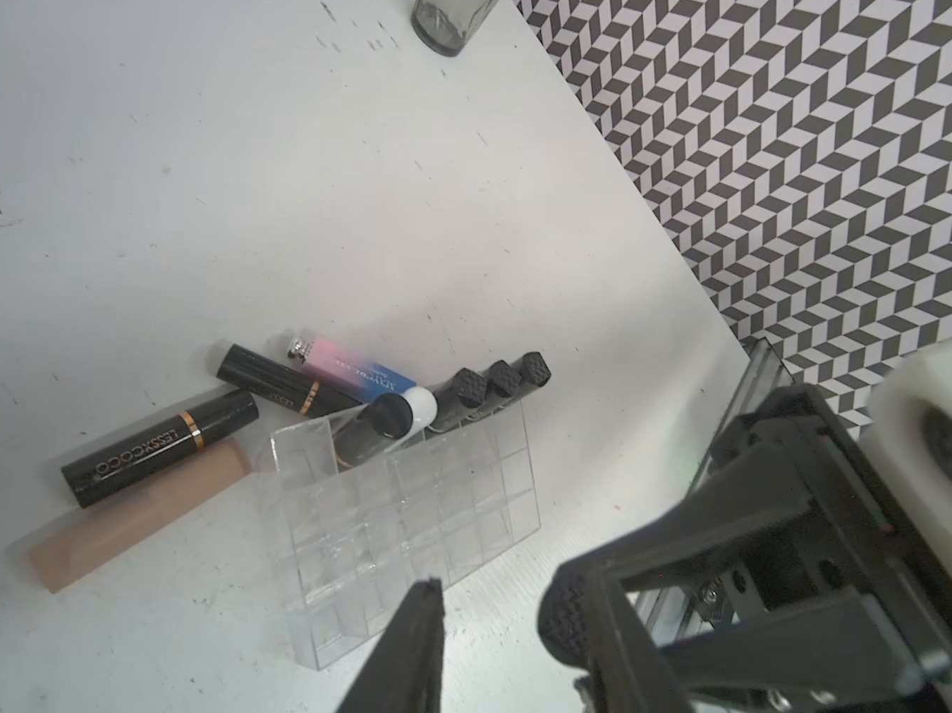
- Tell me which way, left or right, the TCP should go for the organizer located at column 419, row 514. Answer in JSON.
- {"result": "left"}
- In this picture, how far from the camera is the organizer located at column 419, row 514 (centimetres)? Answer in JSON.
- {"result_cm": 31.0}
